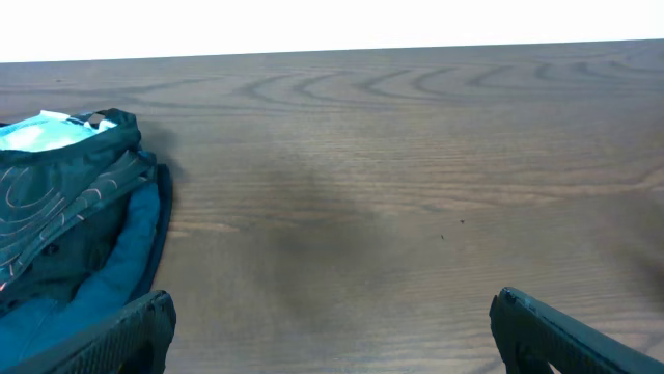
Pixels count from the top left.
Relative to the jaws, the side-to-side position of the blue garment at (45, 321) is 25 cm left.
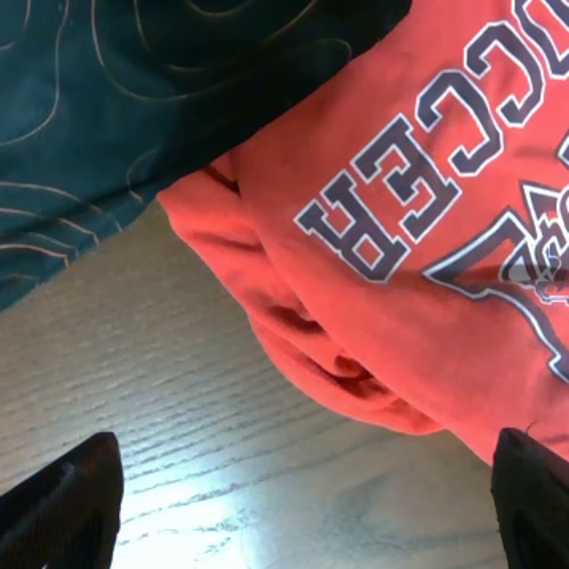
Relative to the jaws, the side-to-side position of the red T-shirt at (504, 239) is 10 cm right.
